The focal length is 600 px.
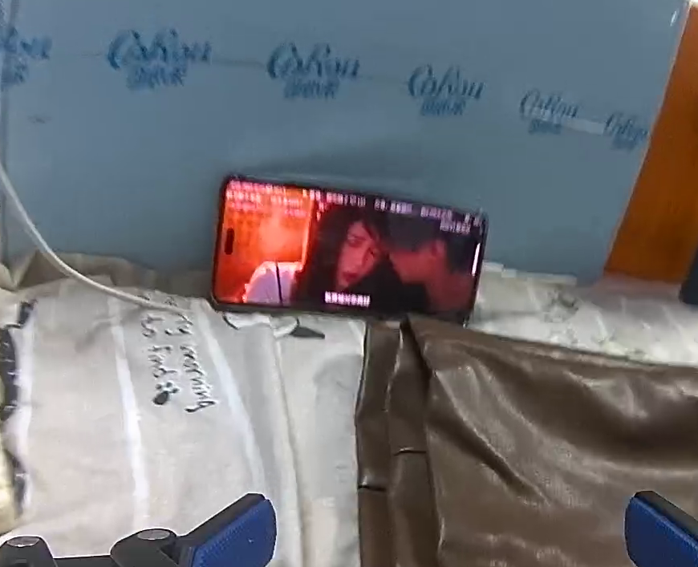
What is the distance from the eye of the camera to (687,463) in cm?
22.8

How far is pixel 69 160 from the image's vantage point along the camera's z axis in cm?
28.6

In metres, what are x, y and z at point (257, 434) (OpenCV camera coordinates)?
(-0.036, 0.057, 0.226)

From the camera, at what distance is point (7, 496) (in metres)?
0.158

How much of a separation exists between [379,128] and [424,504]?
22.9 centimetres

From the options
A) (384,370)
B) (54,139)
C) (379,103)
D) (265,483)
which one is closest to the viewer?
(265,483)

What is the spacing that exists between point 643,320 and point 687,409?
0.212 m

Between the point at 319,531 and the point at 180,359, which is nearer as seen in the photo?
the point at 319,531

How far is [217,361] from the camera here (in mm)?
265

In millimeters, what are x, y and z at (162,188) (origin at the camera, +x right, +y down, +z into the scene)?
(-102, -53, 314)

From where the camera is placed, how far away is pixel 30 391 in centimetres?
22.2

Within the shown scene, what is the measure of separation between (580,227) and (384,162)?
18.7 centimetres

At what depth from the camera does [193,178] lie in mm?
318

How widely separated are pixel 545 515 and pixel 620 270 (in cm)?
40.6

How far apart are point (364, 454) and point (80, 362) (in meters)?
0.132

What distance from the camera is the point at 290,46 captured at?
30.7 cm

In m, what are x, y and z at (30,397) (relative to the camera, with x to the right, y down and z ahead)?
(-0.133, 0.042, 0.219)

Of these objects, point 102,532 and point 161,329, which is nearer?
point 102,532

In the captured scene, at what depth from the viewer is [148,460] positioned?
203 mm

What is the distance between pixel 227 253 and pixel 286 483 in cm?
15.5

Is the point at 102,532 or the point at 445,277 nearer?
the point at 102,532

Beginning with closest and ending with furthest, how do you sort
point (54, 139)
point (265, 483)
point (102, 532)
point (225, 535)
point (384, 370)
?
1. point (225, 535)
2. point (102, 532)
3. point (265, 483)
4. point (384, 370)
5. point (54, 139)

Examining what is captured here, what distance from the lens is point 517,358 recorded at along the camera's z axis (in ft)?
0.788
